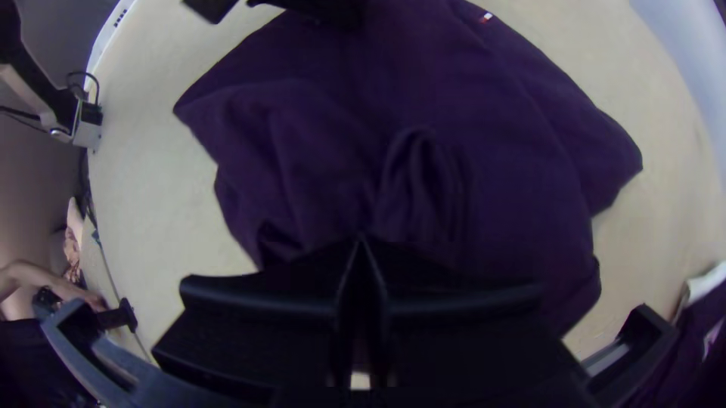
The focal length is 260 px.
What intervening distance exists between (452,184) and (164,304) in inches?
12.28

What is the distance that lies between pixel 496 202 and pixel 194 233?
0.23 meters

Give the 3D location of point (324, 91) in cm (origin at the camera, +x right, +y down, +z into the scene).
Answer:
(-2.5, -5.2, 15.9)

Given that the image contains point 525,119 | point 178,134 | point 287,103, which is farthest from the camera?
point 178,134

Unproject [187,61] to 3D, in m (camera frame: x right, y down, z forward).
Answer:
(-0.197, -0.125, 0.222)

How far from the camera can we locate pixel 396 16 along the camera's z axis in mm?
153

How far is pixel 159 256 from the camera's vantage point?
20.3 centimetres

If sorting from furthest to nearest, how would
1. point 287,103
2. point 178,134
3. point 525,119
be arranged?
point 178,134 → point 287,103 → point 525,119

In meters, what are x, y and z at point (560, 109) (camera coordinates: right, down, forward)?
(0.125, -0.040, 0.127)

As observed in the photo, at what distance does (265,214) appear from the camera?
0.15 m

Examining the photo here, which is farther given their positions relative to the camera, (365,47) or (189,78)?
(189,78)

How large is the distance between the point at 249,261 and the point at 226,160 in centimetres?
7.7

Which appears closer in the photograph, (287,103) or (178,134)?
(287,103)

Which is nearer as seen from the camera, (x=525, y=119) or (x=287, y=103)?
(x=525, y=119)

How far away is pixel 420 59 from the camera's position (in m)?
0.15

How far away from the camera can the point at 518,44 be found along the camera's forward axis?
0.457 feet

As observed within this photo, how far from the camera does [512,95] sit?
0.13 meters

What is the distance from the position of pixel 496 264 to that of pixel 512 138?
0.07 meters

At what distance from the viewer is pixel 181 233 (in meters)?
0.20

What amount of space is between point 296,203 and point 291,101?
0.06 m

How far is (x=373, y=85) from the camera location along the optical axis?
0.16 m

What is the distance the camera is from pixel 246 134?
16.0cm

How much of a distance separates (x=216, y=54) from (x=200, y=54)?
1.28 inches
